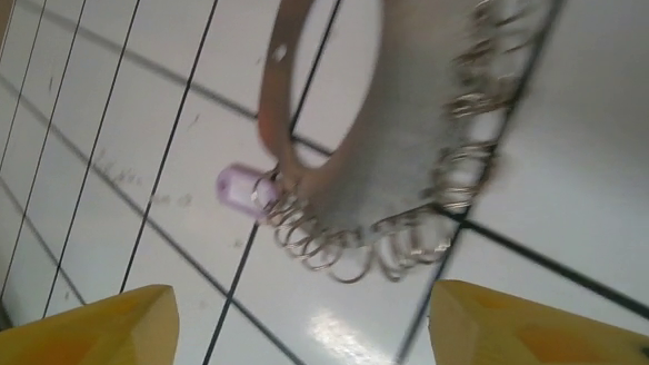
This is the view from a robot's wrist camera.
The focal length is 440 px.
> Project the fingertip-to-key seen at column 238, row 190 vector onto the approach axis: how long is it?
149 mm
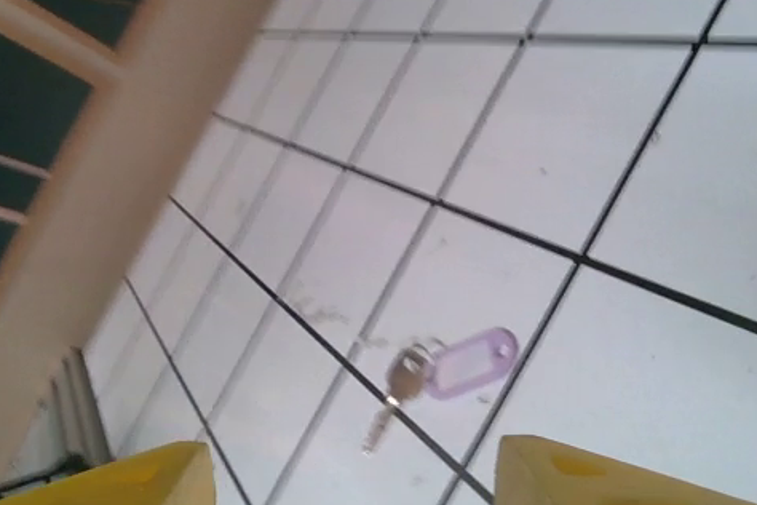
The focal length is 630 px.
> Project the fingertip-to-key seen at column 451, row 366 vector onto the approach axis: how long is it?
161 mm
